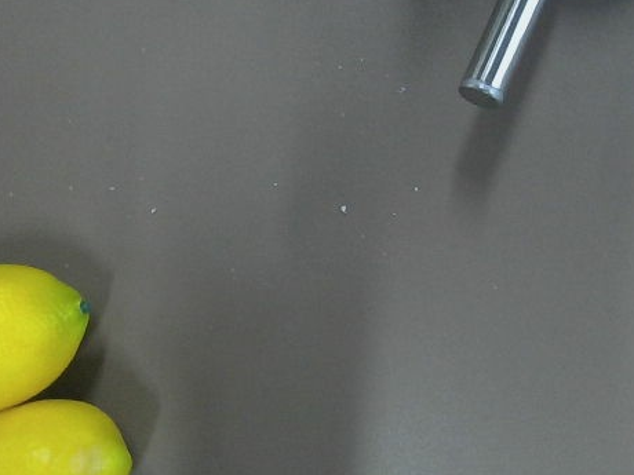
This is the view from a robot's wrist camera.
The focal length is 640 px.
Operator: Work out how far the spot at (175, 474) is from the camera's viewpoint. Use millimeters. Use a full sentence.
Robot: The camera is separated from the spot at (175, 474) by 335 mm.
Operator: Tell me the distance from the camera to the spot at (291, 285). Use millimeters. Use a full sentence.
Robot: The spot at (291, 285) is at a depth of 324 mm.
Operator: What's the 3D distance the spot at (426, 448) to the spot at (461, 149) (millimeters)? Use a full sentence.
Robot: Going straight from the spot at (426, 448) to the spot at (461, 149) covers 149 mm.
